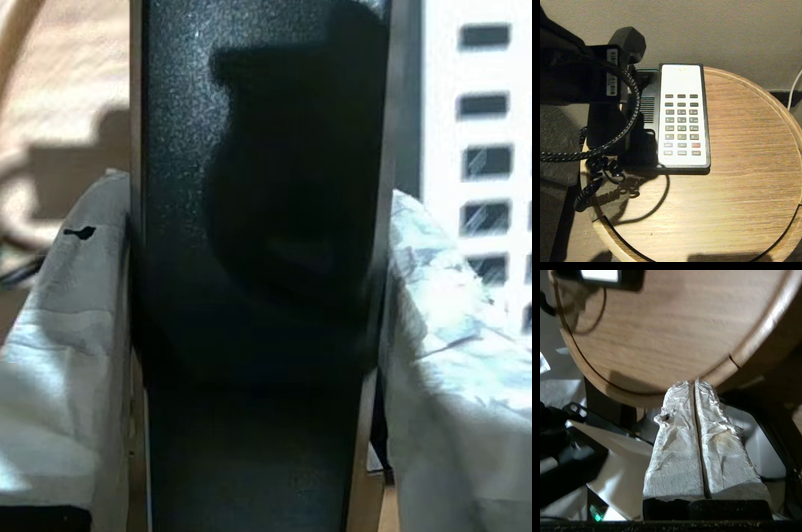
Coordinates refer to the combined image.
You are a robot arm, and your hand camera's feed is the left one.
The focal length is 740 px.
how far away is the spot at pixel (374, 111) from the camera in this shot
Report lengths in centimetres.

11.2 centimeters

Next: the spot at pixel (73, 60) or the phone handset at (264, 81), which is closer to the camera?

The phone handset at (264, 81)

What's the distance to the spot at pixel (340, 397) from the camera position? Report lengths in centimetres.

12.5 centimeters

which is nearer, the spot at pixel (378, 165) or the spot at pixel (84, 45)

The spot at pixel (378, 165)

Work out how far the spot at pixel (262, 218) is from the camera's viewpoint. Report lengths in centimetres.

11.5 centimeters

